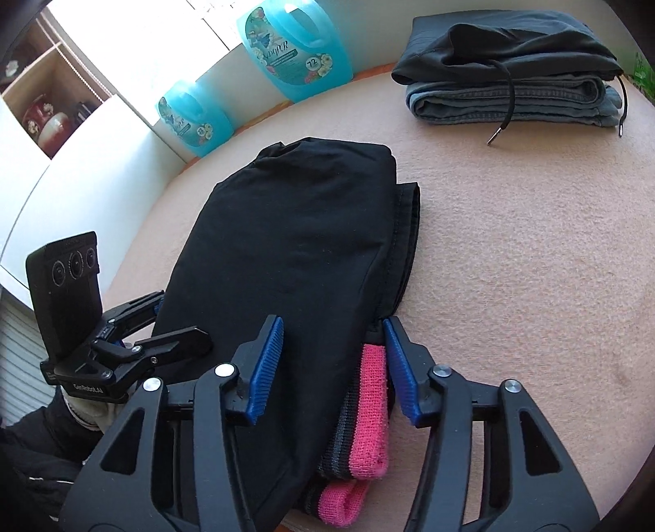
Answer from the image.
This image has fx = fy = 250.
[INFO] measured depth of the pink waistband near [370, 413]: 9.2 centimeters
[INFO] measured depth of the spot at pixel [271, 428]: 10.2 centimeters
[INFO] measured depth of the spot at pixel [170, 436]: 5.3 centimeters
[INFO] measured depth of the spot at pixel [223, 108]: 53.8 centimeters
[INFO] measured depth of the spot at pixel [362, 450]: 8.1 centimeters
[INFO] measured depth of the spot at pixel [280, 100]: 50.5 centimeters
